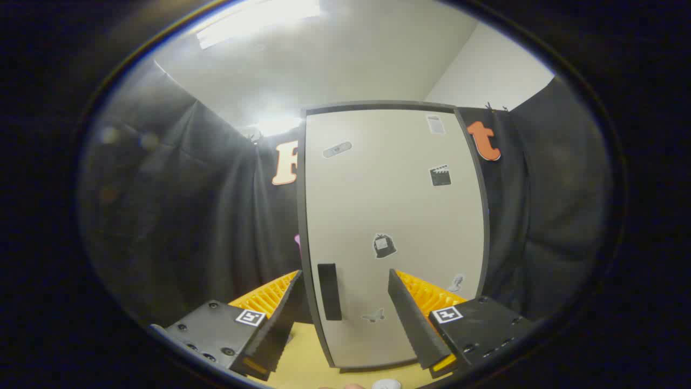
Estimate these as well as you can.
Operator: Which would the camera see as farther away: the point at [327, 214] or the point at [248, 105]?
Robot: The point at [248, 105]
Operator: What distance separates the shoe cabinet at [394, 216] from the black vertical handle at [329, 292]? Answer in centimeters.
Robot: 18.4 centimetres
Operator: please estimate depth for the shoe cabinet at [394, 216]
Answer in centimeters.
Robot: 28.3 centimetres
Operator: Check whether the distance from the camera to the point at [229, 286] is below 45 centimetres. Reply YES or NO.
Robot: NO
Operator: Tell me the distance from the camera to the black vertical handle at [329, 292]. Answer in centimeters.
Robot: 26.3 centimetres
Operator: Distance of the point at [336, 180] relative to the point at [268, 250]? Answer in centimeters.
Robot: 78.3 centimetres
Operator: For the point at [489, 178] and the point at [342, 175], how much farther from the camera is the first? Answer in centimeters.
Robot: 38.7 centimetres
